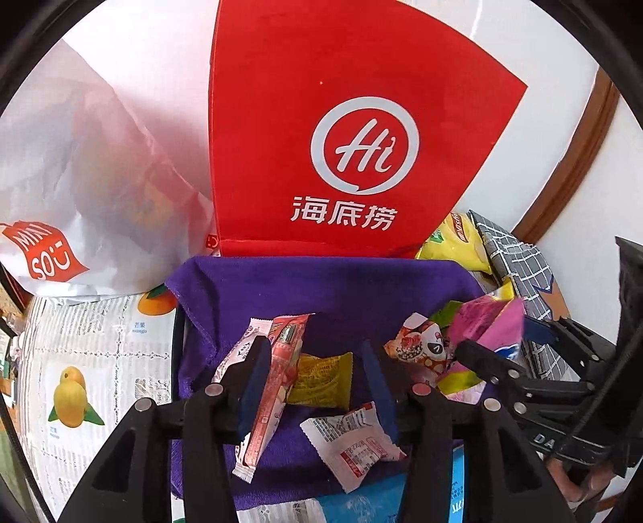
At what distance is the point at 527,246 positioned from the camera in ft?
1.388

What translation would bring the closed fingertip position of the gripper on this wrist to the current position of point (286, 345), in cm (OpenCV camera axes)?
(-2.0, 0.9, 3.0)

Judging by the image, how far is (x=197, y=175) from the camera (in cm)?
25.7

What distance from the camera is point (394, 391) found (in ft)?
0.252

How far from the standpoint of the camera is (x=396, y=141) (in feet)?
0.512

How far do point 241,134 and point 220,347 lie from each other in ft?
0.571

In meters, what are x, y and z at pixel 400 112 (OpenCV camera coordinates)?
(0.058, -0.116, 0.136)

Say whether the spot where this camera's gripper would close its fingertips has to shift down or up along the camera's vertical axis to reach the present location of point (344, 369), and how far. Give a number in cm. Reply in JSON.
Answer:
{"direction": "down", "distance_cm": 2.7}

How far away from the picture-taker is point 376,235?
0.778 feet

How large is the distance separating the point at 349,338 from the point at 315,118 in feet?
0.640

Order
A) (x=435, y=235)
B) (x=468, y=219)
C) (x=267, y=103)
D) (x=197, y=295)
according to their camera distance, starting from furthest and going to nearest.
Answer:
(x=468, y=219)
(x=435, y=235)
(x=197, y=295)
(x=267, y=103)

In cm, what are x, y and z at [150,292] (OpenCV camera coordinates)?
(-17.4, 1.3, 21.7)

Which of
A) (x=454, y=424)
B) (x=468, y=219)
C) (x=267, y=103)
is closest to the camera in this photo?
(x=454, y=424)

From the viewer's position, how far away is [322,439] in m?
0.159

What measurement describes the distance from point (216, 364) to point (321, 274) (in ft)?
0.444

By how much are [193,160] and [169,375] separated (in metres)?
0.235

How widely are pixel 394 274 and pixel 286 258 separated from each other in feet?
0.421

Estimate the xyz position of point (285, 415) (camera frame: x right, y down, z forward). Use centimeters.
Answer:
(-2.7, 11.3, 18.2)

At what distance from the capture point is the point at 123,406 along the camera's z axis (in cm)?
14.7

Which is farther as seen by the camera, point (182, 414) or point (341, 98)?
point (341, 98)

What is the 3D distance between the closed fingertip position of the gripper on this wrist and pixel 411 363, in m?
0.100

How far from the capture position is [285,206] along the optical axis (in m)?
0.197

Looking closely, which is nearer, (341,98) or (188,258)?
(341,98)

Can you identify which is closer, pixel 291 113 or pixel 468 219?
pixel 291 113

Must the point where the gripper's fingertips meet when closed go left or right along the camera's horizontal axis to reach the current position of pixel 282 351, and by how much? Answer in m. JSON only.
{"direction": "left", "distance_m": 0.023}

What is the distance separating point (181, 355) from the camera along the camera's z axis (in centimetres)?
16.8

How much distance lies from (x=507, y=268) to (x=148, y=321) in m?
0.479
